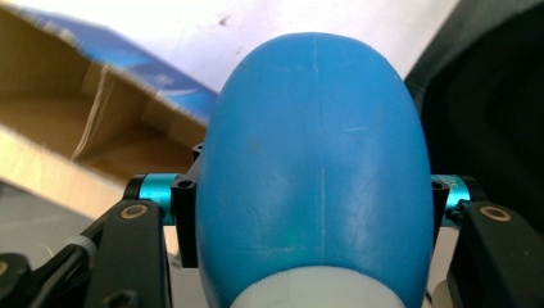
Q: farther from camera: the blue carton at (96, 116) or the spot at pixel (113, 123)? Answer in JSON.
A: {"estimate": "spot at pixel (113, 123)"}
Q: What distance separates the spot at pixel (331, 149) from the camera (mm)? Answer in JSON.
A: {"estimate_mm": 68}
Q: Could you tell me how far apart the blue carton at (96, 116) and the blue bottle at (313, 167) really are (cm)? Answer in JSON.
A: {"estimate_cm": 25.3}
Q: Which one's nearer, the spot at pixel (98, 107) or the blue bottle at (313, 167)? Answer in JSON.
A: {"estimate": "blue bottle at (313, 167)"}
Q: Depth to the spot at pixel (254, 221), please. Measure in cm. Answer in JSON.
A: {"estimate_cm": 6.5}
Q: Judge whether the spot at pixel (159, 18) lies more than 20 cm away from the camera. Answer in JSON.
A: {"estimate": true}
